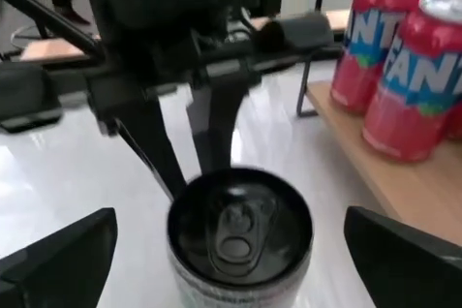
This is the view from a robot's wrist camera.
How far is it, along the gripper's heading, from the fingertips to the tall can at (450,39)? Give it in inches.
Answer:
4.7 inches
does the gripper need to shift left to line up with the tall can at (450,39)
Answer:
no
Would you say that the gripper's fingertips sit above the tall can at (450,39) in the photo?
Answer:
no
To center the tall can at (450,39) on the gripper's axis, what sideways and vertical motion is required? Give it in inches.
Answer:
right 5.8 inches and up 2.6 inches
